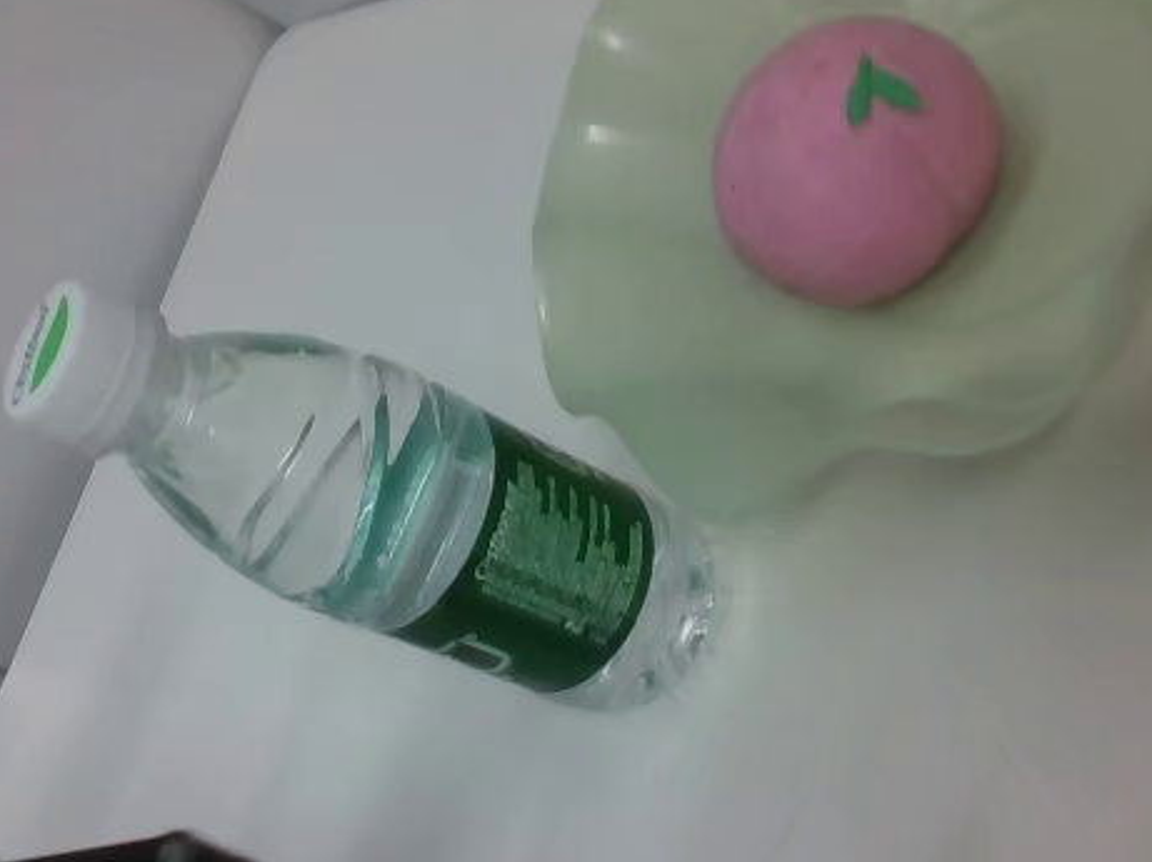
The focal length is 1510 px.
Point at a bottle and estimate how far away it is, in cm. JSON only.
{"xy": [331, 473], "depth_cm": 32.3}
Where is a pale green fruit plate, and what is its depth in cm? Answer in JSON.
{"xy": [1125, 28], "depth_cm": 35.3}
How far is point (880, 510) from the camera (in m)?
0.36
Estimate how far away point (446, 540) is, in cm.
33.5
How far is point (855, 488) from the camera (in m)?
0.37
